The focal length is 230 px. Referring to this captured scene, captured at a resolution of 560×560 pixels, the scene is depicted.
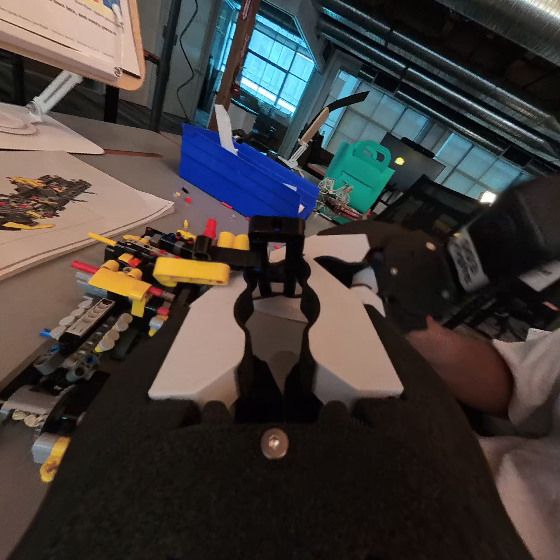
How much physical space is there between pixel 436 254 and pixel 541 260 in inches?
3.17

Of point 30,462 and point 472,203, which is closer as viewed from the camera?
point 30,462

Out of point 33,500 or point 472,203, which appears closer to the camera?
point 33,500

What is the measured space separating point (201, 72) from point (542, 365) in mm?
6587

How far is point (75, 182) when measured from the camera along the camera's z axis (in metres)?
0.324

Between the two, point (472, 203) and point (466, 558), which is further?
point (472, 203)

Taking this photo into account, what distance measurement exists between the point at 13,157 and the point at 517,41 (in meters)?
4.212

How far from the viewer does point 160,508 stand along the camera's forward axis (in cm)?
4.1

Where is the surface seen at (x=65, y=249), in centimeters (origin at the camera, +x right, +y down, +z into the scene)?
(-20.8, -3.0, 22.8)

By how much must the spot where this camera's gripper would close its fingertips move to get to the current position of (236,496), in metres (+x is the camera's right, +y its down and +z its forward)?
(-0.008, 0.054, -0.110)

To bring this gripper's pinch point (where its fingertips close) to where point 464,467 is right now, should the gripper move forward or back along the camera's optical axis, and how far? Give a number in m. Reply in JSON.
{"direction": "back", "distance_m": 0.103}

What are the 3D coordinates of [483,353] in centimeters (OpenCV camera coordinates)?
(24.5, 8.8, 28.3)

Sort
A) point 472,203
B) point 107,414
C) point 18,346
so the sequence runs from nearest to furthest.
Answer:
point 107,414 < point 18,346 < point 472,203

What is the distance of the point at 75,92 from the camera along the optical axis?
9.620 ft

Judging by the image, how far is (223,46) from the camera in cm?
488.5

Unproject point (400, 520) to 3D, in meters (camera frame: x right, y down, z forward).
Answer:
(0.020, 0.041, 0.040)

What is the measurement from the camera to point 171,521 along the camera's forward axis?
4.0cm

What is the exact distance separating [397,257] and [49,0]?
0.500 m

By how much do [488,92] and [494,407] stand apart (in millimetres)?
5923

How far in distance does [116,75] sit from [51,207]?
0.249 m

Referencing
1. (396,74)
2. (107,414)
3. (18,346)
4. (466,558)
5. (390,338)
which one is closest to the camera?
(466,558)

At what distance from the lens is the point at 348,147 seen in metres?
1.212

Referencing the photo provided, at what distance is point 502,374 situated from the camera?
277 mm

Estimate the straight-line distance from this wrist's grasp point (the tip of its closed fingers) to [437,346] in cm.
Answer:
23.7

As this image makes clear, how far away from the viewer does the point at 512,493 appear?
0.188 meters

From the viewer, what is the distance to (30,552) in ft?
0.130

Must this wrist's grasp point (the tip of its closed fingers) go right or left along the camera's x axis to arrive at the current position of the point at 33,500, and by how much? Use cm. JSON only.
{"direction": "left", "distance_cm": 11.9}
